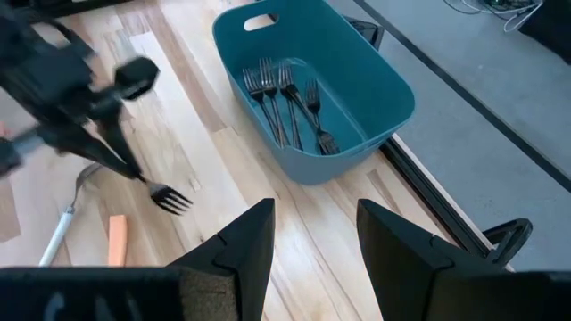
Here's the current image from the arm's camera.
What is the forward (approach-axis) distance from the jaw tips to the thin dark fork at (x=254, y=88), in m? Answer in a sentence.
The remaining forward travel before the fingers are even with the thin dark fork at (x=254, y=88) is 0.400m.
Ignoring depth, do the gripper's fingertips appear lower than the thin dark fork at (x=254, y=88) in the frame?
Yes.
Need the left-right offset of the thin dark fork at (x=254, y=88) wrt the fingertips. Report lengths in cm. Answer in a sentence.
Seen from the wrist camera, the thin dark fork at (x=254, y=88) is offset from the fingertips by 7.0cm left.
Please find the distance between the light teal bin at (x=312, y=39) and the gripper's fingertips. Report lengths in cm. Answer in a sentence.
The light teal bin at (x=312, y=39) is located 43.7cm from the end effector's fingertips.
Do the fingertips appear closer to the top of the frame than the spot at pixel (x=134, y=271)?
Yes.
